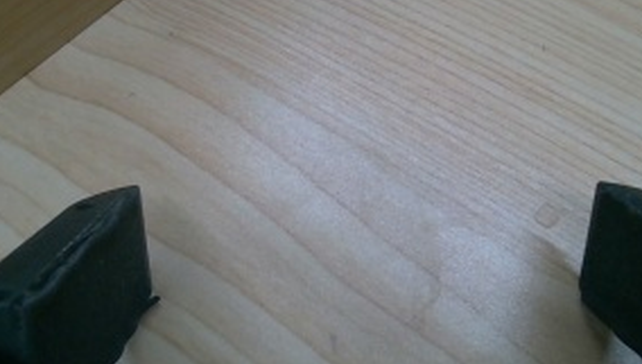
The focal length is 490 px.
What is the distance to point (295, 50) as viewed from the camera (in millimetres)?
126

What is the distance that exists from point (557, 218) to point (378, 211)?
38 millimetres

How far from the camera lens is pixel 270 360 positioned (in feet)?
0.304

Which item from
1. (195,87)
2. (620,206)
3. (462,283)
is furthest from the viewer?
(195,87)

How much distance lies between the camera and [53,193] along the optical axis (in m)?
0.108

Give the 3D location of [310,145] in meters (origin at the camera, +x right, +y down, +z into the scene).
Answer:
(-0.002, -0.008, 0.114)

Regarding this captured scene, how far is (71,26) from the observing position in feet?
0.411

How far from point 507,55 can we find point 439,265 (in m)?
0.060

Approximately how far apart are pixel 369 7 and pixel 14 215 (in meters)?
0.100

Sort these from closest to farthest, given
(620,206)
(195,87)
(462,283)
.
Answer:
(620,206), (462,283), (195,87)

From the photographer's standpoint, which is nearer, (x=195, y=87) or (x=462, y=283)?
(x=462, y=283)

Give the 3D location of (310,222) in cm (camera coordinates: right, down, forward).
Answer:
(-0.2, 0.9, 10.5)

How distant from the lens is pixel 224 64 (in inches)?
4.89

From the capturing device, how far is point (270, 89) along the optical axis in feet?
0.396

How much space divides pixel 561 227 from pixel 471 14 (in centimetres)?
6.2

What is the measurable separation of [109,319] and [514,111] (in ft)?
0.319

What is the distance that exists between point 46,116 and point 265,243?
63 mm

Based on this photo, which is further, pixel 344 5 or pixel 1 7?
pixel 344 5

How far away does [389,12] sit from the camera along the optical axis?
0.132 metres

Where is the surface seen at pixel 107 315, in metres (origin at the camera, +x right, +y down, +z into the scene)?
(-0.031, 0.019, 0.072)

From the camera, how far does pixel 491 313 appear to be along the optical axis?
0.317 ft

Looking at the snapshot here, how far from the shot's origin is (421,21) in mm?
131

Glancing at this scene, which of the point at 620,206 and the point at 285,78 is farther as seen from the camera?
the point at 285,78
